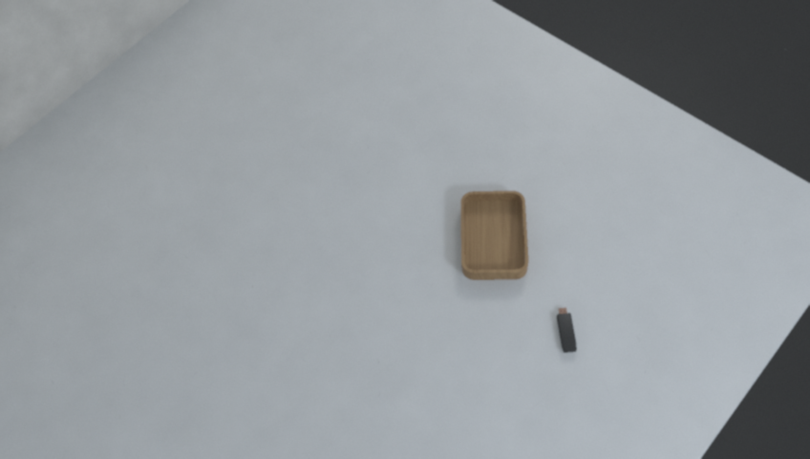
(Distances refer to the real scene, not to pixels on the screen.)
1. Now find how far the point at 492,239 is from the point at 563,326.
11.9 cm
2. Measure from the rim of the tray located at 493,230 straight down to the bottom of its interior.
1.4 cm
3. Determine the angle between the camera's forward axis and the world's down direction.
29 deg
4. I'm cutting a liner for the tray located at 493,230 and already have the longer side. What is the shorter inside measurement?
6.1 cm
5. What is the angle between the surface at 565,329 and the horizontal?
1 deg
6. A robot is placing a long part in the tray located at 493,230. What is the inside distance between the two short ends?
8.9 cm
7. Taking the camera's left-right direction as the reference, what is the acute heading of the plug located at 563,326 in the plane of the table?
86 deg
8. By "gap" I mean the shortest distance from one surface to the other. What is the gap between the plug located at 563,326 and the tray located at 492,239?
4.9 cm
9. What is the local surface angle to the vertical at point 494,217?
90 deg
